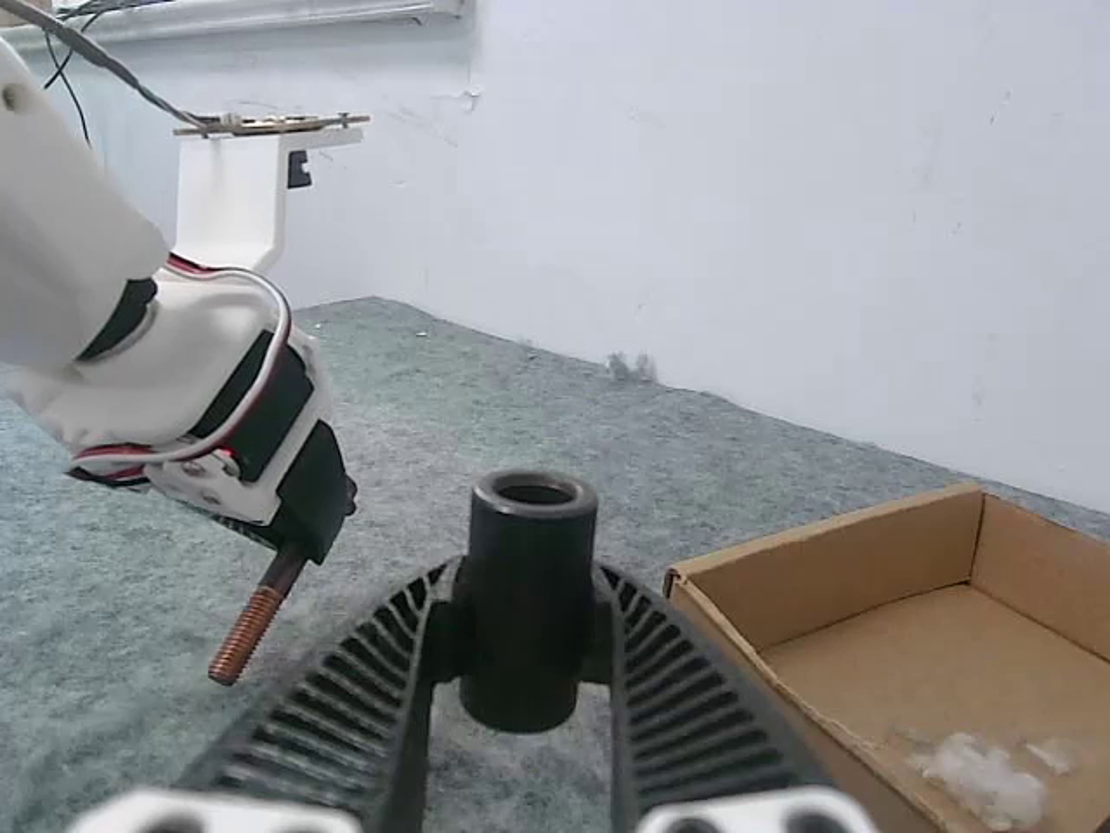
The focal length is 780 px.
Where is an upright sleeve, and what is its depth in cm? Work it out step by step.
Position in the image: (529, 523)
Edge pixels: (460, 598), (592, 605)
Size in pixels = √((592 - 460)² + (605 - 598)²) = 132 px
Actual size ≈ 1.9 cm
Depth = focal length × actual size / size in pixels = 780 × 1.9 / 132 = 11.2 cm
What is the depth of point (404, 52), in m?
0.690
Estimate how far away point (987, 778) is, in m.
0.221
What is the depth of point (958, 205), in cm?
43.8
